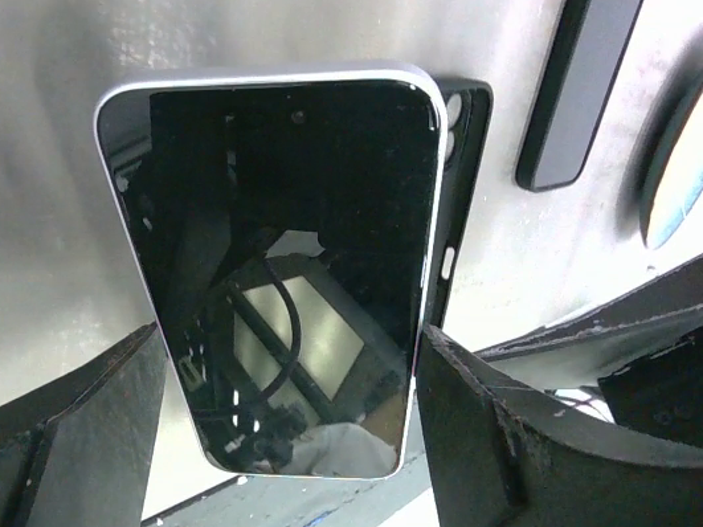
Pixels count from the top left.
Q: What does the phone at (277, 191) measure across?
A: 70 mm
